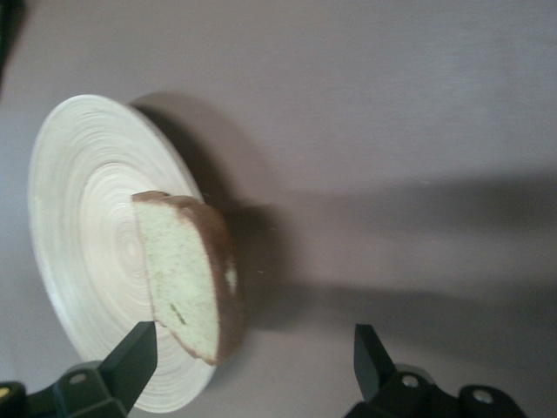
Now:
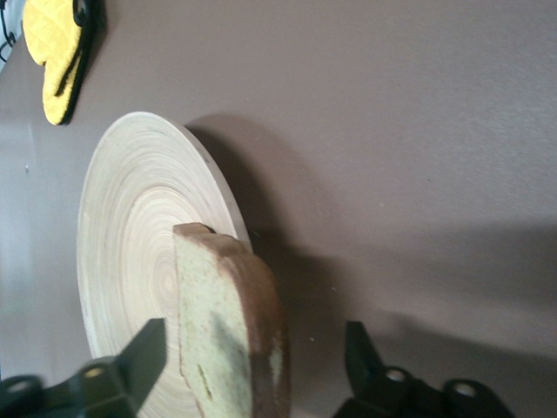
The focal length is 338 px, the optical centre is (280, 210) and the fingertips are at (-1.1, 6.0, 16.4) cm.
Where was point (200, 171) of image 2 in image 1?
[151, 144]
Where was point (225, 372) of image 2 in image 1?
[194, 296]
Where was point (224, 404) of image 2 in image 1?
[196, 321]
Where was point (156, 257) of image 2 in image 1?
[116, 228]
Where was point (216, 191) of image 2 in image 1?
[167, 159]
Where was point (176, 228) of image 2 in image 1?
[134, 196]
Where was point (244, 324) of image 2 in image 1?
[205, 253]
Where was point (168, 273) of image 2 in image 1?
[130, 241]
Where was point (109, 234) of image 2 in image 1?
[65, 214]
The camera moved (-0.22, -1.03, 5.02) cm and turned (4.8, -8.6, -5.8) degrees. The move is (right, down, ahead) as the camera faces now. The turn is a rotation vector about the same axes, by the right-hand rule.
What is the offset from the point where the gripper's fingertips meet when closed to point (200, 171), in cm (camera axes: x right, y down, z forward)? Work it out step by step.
In image 1: (151, 144)
Lens distortion: small, but the parallax is too slight for a reliable depth
Depth by eye ≈ 22.4 cm
Right of the camera = (x - centre x) · depth / focal length = (200 - 280) · 22.4 / 338 = -5.3 cm
Down from the camera = (y - centre y) · depth / focal length = (171 - 210) · 22.4 / 338 = -2.6 cm
Offset = (right, down, depth) - fingertips = (-5.3, -2.6, 22.4) - (-1.1, 6.0, 16.4) = (-4.2, -8.6, 6.0) cm
Is that point where the fingertips would close? no
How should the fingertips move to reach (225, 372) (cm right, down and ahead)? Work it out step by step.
In image 1: (194, 296)
Lens distortion: small
Corrected for the turn = (194, 296) rotated by (-4.8, 8.6, 5.8) degrees = (235, 317)
Parallax in y = 317 - 372 = -55 px
Pixels from centre = 317 - 210 = 107 px
Depth = (focal length · move down - pixels from centre · move ahead) / parallax = (338 · (-1.03) - 107 · 5.02) / (-55) = (-348.14 - 537.14) / (-55) = -885.28 / (-55) = 16.1 cm
Right of the camera = (x - centre x) · depth / focal length = (225 - 280) · 16.1 / 338 = -2.6 cm
Down from the camera = (y - centre y) · depth / focal length = (372 - 210) · 16.1 / 338 = 7.7 cm
Offset = (right, down, depth) - fingertips = (-2.6, 7.7, 16.1) - (-1.1, 6.0, 16.4) = (-1.5, 1.7, -0.3) cm
Is that point where the fingertips would close? maybe
